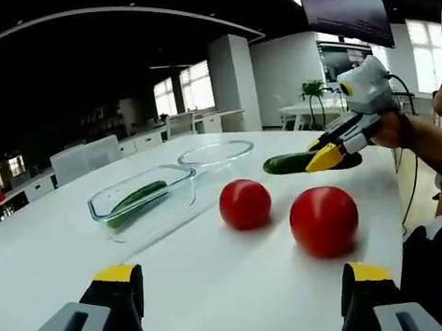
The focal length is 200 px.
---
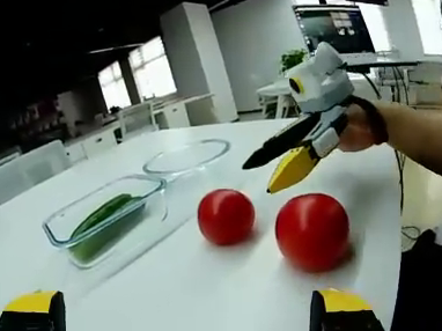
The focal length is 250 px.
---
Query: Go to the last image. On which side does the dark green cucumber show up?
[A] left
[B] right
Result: [A] left
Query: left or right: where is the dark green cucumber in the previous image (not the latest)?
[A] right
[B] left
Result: [A] right
